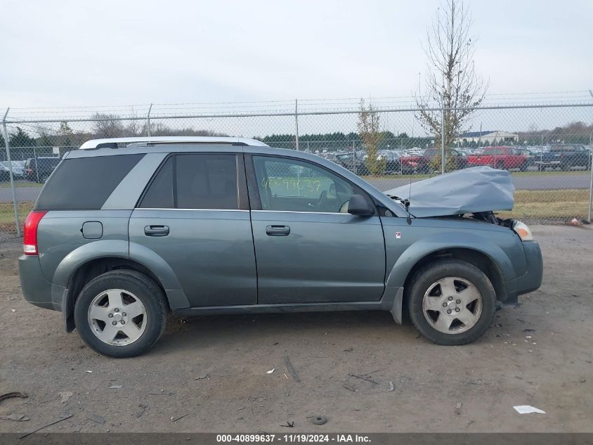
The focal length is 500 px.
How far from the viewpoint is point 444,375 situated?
154 inches

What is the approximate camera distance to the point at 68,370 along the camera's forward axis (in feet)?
13.7

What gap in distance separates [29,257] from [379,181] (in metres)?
6.77

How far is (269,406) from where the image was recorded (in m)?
3.51

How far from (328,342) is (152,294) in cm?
163

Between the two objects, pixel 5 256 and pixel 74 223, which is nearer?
pixel 74 223

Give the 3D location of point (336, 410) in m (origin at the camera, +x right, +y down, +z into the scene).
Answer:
(0.27, 1.29, 3.43)

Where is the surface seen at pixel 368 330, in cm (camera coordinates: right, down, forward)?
(70, 105, 486)

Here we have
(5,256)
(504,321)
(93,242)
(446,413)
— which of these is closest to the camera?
(446,413)

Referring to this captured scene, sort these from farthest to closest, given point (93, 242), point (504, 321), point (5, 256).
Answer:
point (5, 256)
point (504, 321)
point (93, 242)

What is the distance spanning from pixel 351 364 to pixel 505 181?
2381 mm

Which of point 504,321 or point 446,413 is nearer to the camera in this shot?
point 446,413

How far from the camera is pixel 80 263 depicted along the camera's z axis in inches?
166

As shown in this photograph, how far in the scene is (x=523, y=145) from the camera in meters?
10.8

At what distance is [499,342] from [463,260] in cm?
81

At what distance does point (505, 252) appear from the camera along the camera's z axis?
4436 millimetres

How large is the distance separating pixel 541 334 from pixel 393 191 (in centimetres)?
209

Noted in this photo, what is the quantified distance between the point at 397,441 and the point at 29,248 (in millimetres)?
3341

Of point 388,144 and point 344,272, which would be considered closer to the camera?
point 344,272

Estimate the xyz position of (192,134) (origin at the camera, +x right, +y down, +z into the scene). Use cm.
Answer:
(-194, -165, 937)

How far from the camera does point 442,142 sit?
9287 mm

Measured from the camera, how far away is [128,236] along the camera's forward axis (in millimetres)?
4232

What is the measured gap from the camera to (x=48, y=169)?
1217 cm
